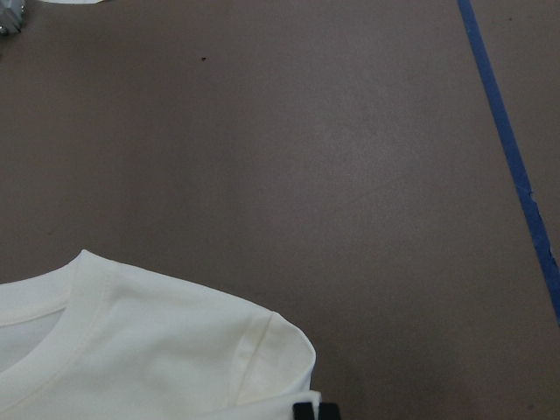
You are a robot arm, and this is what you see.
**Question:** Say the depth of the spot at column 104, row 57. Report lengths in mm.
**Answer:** 333 millimetres

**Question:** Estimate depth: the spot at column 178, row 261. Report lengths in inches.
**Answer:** 10 inches

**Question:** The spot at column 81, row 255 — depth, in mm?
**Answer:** 271 millimetres

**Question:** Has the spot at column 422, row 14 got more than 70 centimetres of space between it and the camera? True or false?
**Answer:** False

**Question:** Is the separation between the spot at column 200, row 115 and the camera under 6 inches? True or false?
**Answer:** False

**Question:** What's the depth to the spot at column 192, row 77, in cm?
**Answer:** 32 centimetres

